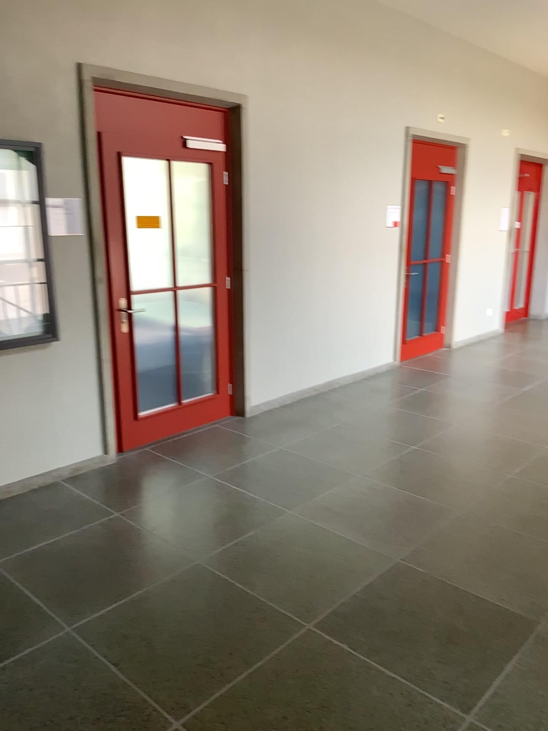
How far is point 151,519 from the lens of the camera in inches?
130

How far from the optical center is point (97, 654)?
230cm

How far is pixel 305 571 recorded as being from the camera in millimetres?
2844

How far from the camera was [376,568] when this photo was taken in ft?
9.41

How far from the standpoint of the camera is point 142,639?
2371 millimetres

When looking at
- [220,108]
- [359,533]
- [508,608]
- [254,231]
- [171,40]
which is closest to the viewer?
[508,608]

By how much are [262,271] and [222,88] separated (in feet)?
4.54

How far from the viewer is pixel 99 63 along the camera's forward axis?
11.8ft

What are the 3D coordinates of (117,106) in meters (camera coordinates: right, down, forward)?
(-0.97, -1.57, 3.79)

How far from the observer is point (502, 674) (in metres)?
2.20

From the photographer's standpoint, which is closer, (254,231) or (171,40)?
(171,40)

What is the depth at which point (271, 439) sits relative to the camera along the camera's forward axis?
4504 mm

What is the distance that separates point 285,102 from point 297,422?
8.29 feet

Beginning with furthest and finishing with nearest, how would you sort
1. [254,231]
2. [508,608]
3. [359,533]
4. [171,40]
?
[254,231], [171,40], [359,533], [508,608]

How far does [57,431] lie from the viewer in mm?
3793

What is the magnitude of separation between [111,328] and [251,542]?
170 centimetres

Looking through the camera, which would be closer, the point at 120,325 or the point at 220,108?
the point at 120,325

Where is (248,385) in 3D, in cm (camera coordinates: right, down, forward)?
(-20, 23, 498)

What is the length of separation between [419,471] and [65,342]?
7.83 feet

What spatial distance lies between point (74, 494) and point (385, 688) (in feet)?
7.10

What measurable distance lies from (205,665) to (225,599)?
401 mm

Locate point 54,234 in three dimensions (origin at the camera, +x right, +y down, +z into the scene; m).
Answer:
(-1.28, -0.72, 3.58)

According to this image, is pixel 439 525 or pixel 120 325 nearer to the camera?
pixel 439 525
